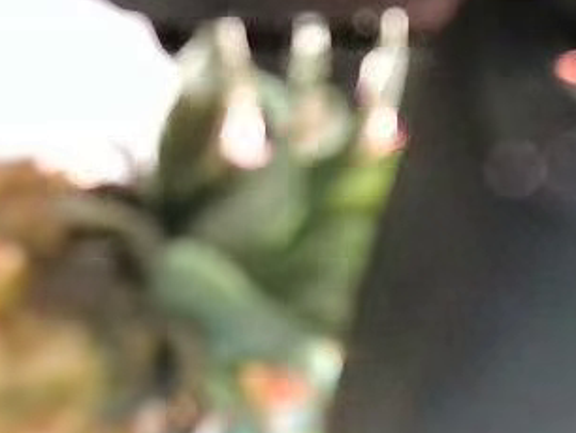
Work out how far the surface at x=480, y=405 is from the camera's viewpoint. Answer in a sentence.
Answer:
The surface at x=480, y=405 lies at roughly 71 millimetres from the camera.
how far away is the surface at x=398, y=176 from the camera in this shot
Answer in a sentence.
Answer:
From the viewpoint of this photo, the surface at x=398, y=176 is 70 millimetres away.
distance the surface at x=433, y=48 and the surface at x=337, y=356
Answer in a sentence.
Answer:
distance from the surface at x=433, y=48 to the surface at x=337, y=356 is roughly 50 millimetres
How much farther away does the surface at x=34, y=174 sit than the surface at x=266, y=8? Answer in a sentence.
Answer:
The depth of the surface at x=34, y=174 exceeds that of the surface at x=266, y=8 by 35 millimetres.
